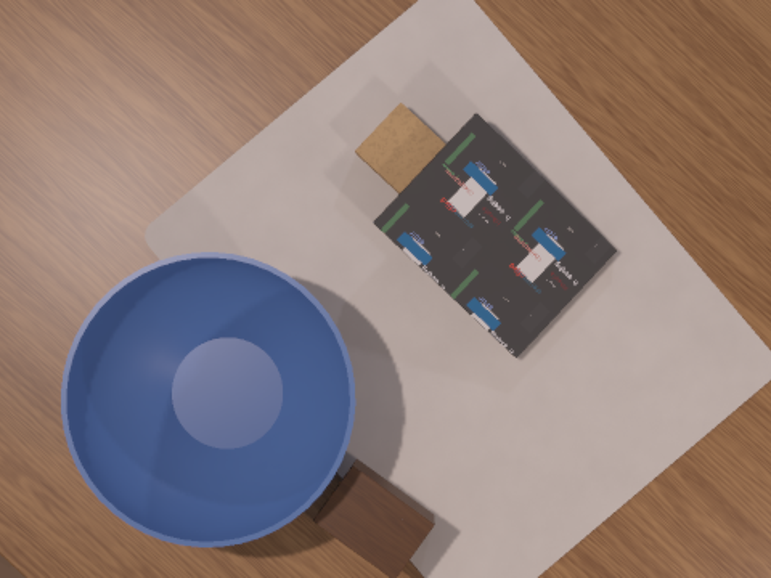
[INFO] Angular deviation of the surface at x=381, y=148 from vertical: 90°
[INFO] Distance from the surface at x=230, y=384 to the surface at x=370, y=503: 15.7cm
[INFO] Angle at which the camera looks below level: 87°
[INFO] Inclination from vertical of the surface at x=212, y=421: 90°
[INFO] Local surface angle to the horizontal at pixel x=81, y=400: 71°
